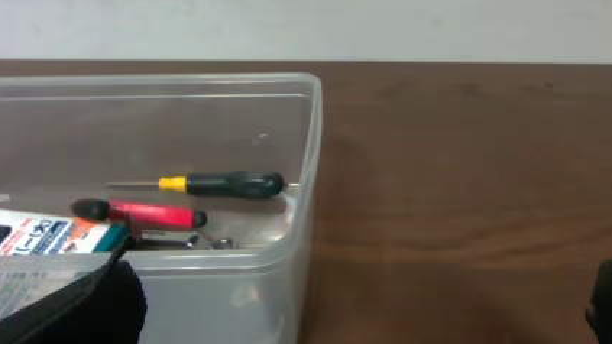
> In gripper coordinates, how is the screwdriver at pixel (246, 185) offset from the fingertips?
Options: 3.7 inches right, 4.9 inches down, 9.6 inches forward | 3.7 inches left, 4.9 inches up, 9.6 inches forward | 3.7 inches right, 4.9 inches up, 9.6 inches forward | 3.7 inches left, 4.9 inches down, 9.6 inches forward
3.7 inches left, 4.9 inches down, 9.6 inches forward
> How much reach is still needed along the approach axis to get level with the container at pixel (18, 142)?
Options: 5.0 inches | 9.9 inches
9.9 inches
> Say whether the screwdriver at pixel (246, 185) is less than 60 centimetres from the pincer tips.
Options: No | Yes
Yes
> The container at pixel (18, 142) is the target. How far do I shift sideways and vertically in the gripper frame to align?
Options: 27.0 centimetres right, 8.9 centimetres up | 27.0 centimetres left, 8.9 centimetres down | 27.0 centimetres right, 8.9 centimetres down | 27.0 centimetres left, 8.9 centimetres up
27.0 centimetres left, 8.9 centimetres down
